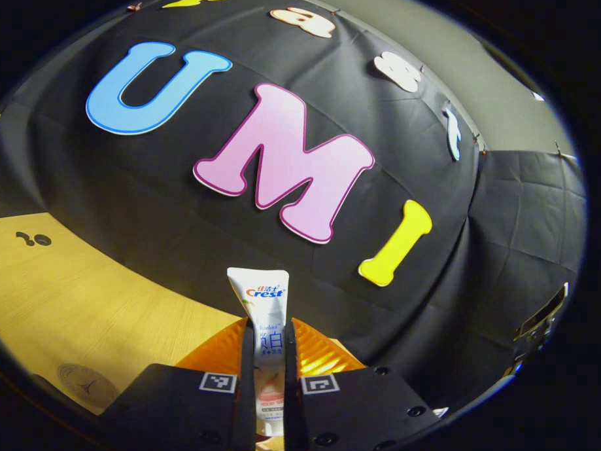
Find how much deeper the spot at pixel (390, 271) is than the spot at pixel (277, 372) in this image. In mm, please.
The spot at pixel (390, 271) is farther by 546 mm.
Of the spot at pixel (166, 317) and the spot at pixel (316, 319), which is a longer way from the camera?
The spot at pixel (316, 319) is the more distant one.
Estimate how far from the lens the spot at pixel (104, 280) is. In mm, please.
It's roughly 297 mm from the lens.
i need the depth for the spot at pixel (319, 376)
In mm, please.
I'd estimate 64 mm.
I need to know: is the spot at pixel (113, 281) over 150 mm from the camera?
yes
